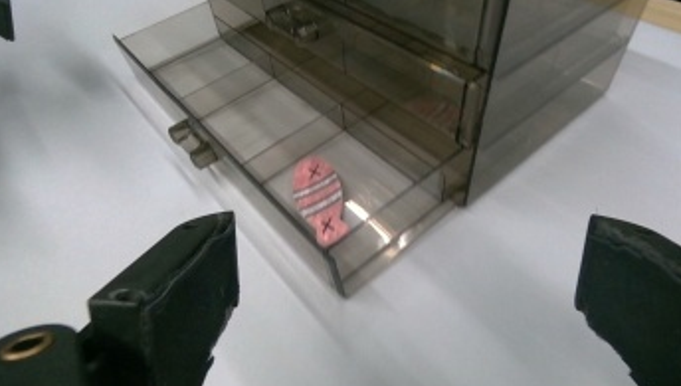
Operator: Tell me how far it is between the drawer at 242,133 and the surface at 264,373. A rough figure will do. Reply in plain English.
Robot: The real-world distance between the drawer at 242,133 and the surface at 264,373 is approximately 140 mm.
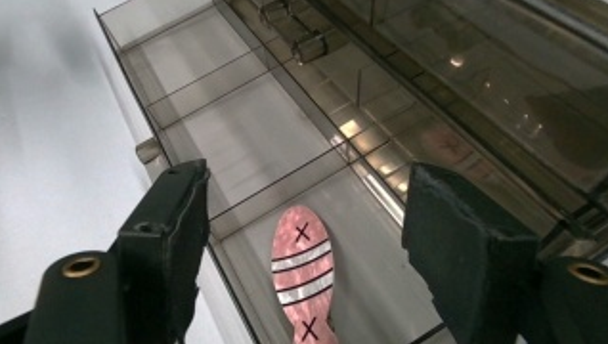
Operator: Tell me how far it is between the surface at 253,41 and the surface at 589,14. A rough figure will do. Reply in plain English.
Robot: The real-world distance between the surface at 253,41 and the surface at 589,14 is approximately 170 mm.
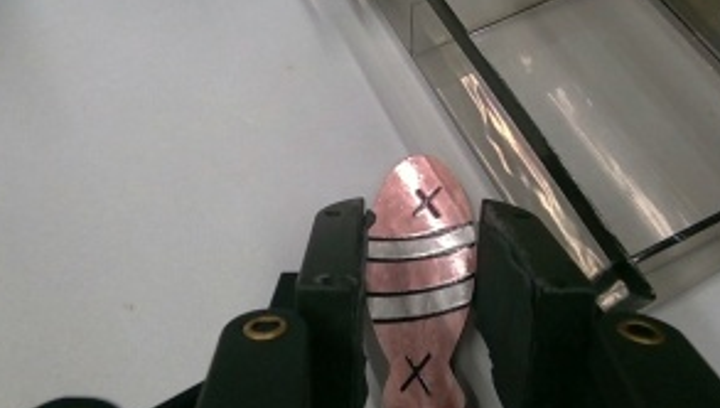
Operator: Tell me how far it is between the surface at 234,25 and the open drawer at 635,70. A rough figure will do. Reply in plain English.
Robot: The real-world distance between the surface at 234,25 and the open drawer at 635,70 is approximately 105 mm.
